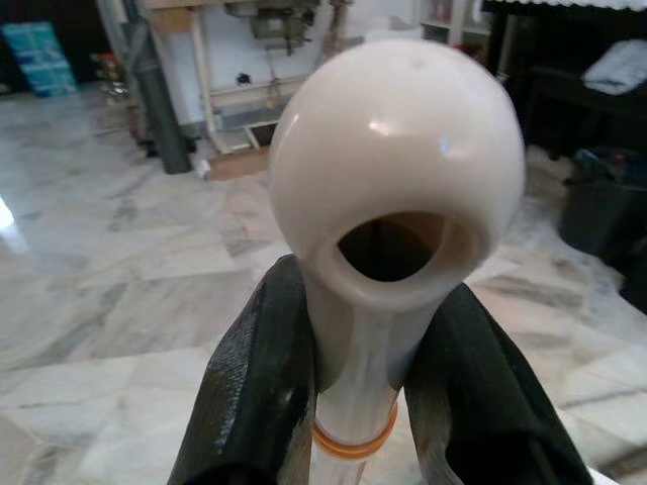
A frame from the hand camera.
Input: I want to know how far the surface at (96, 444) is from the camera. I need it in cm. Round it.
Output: 85 cm
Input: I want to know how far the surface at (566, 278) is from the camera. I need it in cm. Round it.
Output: 119 cm
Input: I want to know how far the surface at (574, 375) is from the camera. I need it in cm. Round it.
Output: 93 cm
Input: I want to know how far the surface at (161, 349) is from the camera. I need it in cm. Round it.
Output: 103 cm
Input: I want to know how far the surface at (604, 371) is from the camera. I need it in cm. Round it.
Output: 94 cm
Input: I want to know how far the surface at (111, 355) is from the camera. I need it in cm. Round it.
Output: 102 cm
